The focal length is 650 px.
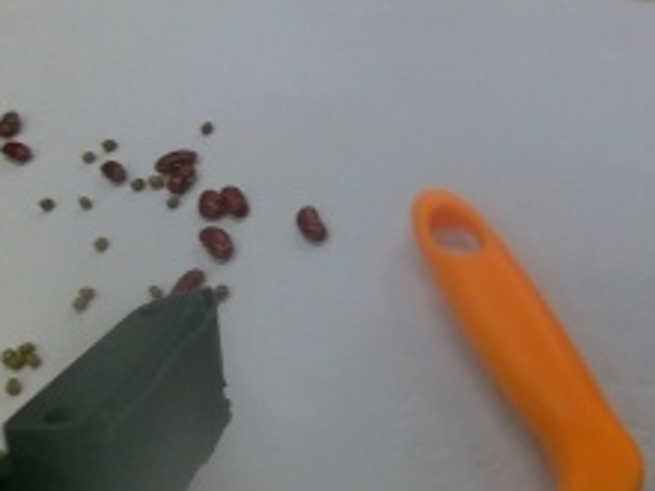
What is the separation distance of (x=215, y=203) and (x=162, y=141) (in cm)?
5.8

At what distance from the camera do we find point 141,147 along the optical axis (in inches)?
11.23

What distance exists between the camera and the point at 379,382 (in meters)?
0.18

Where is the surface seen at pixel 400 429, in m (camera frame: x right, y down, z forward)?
(0.019, 0.049, 0.167)

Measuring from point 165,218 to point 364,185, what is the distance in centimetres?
7.4

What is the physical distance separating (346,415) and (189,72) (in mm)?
209

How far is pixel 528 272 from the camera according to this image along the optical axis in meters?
0.20

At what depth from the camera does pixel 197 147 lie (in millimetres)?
277

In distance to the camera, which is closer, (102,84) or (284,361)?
(284,361)

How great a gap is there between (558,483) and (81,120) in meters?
0.26

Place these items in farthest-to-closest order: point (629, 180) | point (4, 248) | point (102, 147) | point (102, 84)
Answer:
point (102, 84) > point (102, 147) > point (4, 248) > point (629, 180)

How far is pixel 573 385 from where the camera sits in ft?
0.50

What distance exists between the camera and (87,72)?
0.34 m

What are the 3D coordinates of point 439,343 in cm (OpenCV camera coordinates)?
(3.3, 2.9, 18.5)

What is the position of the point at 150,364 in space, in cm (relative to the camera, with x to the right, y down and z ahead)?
(-2.0, 1.4, 7.8)

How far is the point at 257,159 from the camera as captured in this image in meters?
0.26

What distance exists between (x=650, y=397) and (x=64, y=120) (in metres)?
0.27

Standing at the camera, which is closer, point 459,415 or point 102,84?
point 459,415

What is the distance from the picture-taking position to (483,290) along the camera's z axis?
18.0cm

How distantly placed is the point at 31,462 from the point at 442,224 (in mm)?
163

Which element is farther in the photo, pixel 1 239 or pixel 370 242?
pixel 1 239

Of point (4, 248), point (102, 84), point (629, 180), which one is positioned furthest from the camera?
point (102, 84)

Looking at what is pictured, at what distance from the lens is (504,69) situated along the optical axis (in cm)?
28.1
